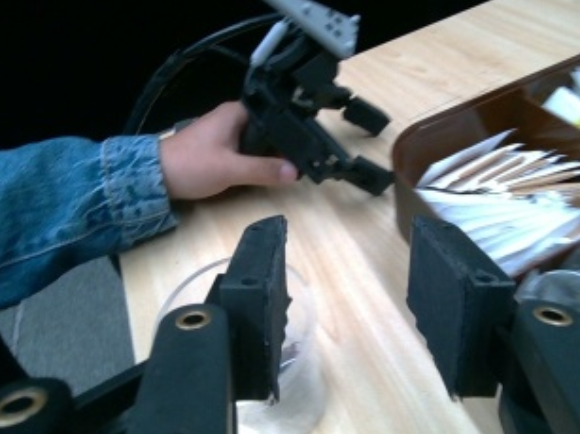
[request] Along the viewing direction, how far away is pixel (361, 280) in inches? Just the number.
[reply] 11.0
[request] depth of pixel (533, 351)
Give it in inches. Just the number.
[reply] 2.4
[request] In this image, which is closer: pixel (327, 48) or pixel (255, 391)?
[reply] pixel (255, 391)
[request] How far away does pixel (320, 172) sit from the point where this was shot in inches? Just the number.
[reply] 11.4
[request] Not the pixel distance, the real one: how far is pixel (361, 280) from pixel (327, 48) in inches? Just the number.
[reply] 6.1
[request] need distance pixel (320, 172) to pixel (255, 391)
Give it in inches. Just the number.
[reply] 8.8
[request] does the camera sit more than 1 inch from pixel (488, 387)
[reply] yes
